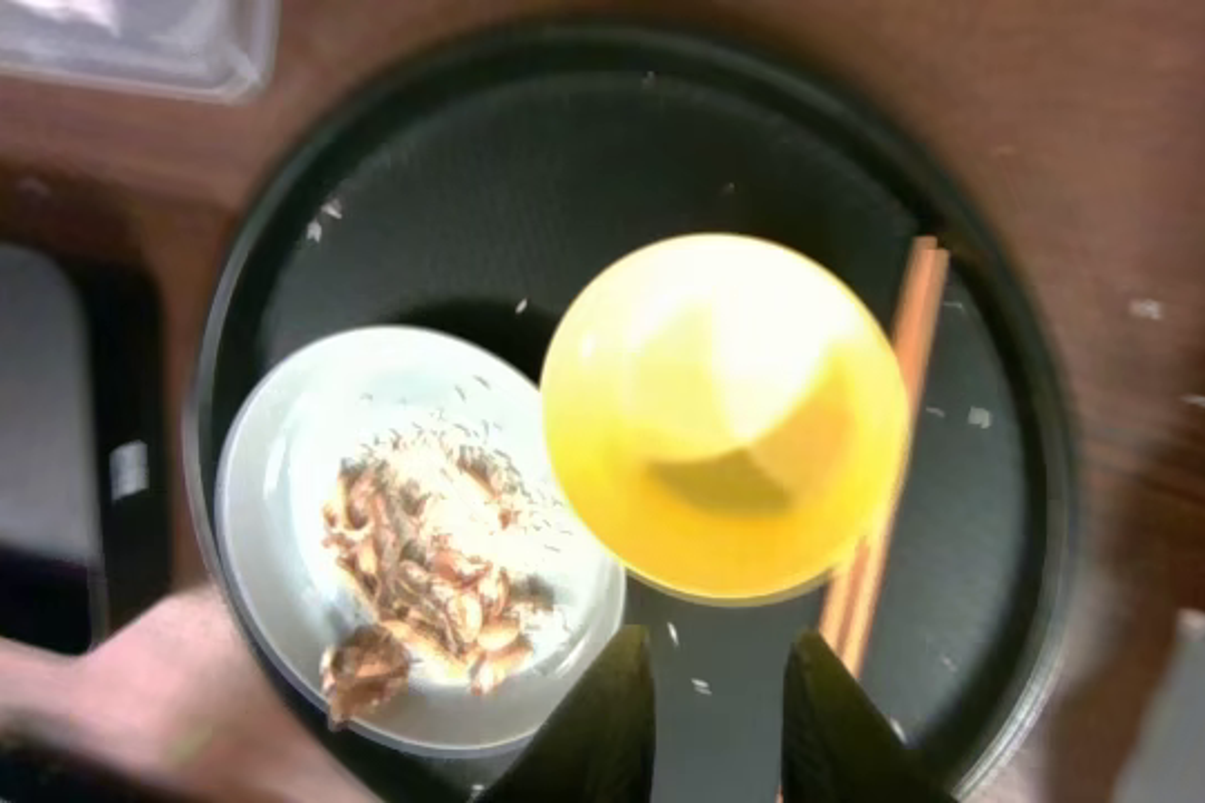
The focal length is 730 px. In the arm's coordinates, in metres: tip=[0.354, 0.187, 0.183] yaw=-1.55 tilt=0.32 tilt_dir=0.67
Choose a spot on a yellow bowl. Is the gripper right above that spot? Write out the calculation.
Yellow bowl: at (728, 415)
Going straight down, the gripper lands at: (805, 412)
Offset right in the image ≈ -0.029 m
Offset up in the image ≈ -0.002 m
Image right, in the arm's axes = (cos(yaw), sin(yaw)) = (cos(-1.55), sin(-1.55)) = (0.021, -1.000)
Image up, in the arm's axes = (-sin(yaw), cos(yaw)) = (1.000, 0.021)
Move = offset right × image right + offset up × image up = -0.029 × (0.021, -1.000) + (-0.002) × (1.000, 0.021) = (-0.003, 0.029) m
Target = tip + move = (0.354, 0.187) + (-0.003, 0.029) = (0.351, 0.216) m
Length of the move = √((-0.003)² + 0.029²) = 0.029 m
Lined up (within 0.02 m)? 0.029 ≥ 0.02, so no
